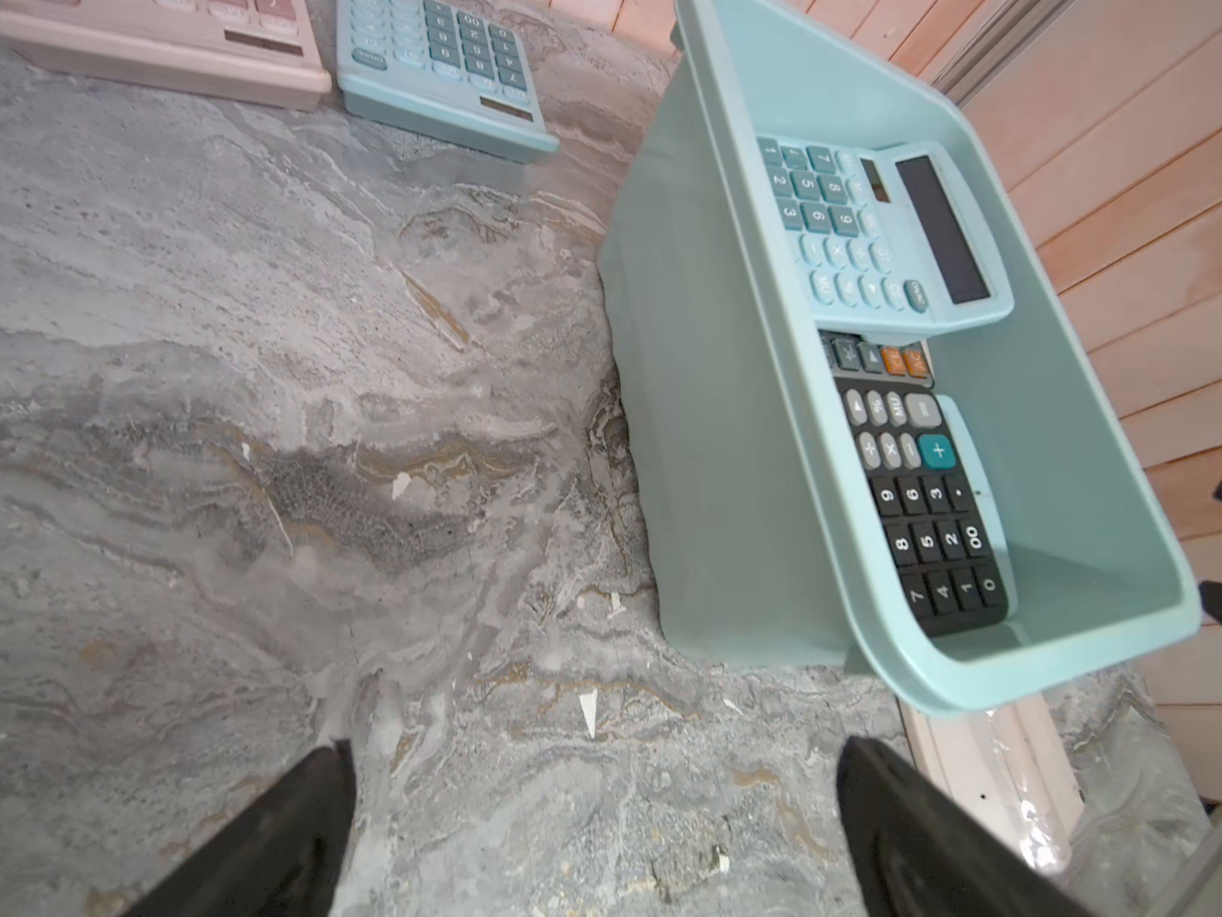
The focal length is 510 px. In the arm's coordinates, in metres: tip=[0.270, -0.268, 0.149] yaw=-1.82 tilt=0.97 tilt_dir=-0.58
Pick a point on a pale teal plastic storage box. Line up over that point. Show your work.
Pale teal plastic storage box: pixel (769, 552)
Spot straight below the gripper: (450, 736)
Error right in the picture ≈ 0.081 m
Error up in the picture ≈ 0.055 m
Picture right, in the arm's axes = (cos(yaw), sin(yaw)) = (cos(-1.82), sin(-1.82)) = (-0.247, -0.969)
Picture up, in the arm's axes = (-sin(yaw), cos(yaw)) = (0.969, -0.247)
Move = error right × picture right + error up × picture up = 0.081 × (-0.247, -0.969) + 0.055 × (0.969, -0.247) = (0.033, -0.092) m
New position = tip + move = (0.270, -0.268) + (0.033, -0.092) = (0.303, -0.360) m
Length of the move = √(0.033² + (-0.092)²) = 0.098 m
Lined up before moving (within 0.02 m)? 0.098 ≥ 0.02, so no
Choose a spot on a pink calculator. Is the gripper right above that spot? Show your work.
Pink calculator: pixel (234, 49)
Spot straight below the gripper: (450, 736)
Error right in the picture ≈ -0.138 m
Error up in the picture ≈ 0.278 m
Picture right, in the arm's axes = (cos(yaw), sin(yaw)) = (cos(-1.82), sin(-1.82)) = (-0.247, -0.969)
Picture up, in the arm's axes = (-sin(yaw), cos(yaw)) = (0.969, -0.247)
Move = error right × picture right + error up × picture up = -0.138 × (-0.247, -0.969) + 0.278 × (0.969, -0.247) = (0.303, 0.065) m
New position = tip + move = (0.270, -0.268) + (0.303, 0.065) = (0.573, -0.203) m
Length of the move = √(0.303² + 0.065²) = 0.310 m
Lined up (within 0.02 m)? 0.310 ≥ 0.02, so no
